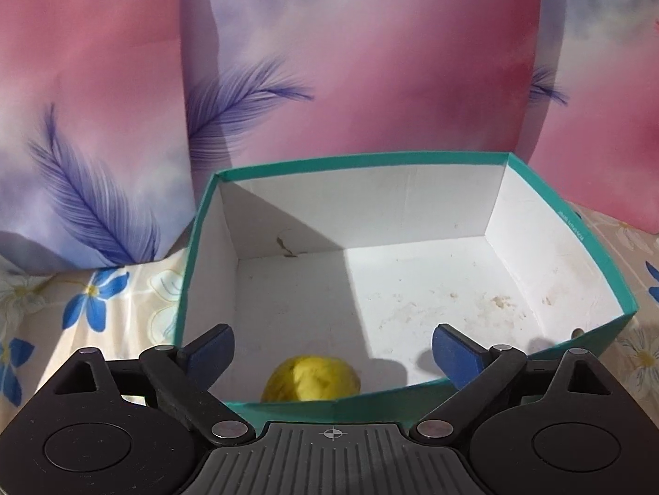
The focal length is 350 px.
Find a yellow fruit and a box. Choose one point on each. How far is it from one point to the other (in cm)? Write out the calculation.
Yellow fruit: at (306, 376), depth ≈ 19.8 cm
Box: at (347, 258), depth ≈ 35.3 cm
Difference in the image plane ≈ 7.2 cm
Depth difference = 35.3 - 19.8 = 15.5 cm
Distance = √(difference in the image plane² + depth difference²) = √(7.2² + 15.5²) = 17.1 cm
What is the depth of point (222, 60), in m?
0.288
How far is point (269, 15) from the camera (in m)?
0.265
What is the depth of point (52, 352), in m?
0.260
